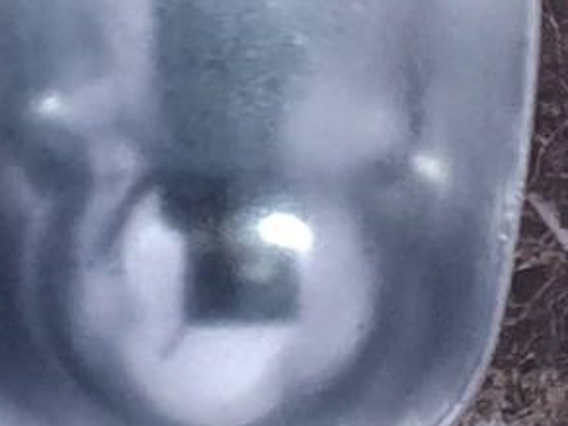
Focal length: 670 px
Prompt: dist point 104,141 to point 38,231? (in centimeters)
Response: 1.6 centimeters

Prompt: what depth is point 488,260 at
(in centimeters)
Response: 10.3 centimeters

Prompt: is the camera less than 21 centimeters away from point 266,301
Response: yes

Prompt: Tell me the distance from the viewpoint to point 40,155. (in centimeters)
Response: 9.2 centimeters

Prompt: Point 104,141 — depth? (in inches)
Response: 3.6 inches

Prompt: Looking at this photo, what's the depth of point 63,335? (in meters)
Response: 0.089 meters

